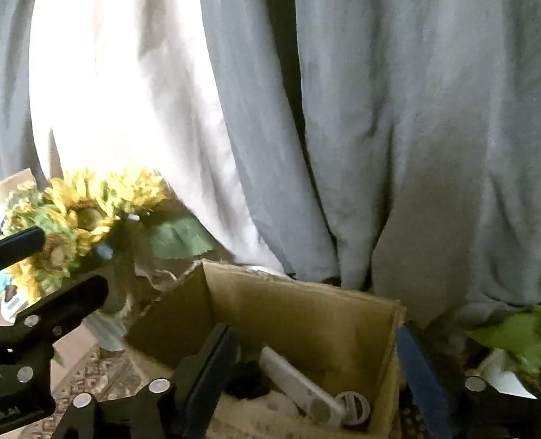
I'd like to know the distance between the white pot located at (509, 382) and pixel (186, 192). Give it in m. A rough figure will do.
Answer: 0.42
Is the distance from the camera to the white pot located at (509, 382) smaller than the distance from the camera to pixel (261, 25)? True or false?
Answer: true
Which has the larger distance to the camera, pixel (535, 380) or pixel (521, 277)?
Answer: pixel (521, 277)
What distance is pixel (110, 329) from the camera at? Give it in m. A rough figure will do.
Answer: 0.36
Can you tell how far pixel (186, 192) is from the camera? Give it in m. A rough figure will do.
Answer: 0.39
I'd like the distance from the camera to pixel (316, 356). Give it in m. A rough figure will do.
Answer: 0.32
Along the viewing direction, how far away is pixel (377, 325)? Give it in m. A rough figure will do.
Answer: 0.27
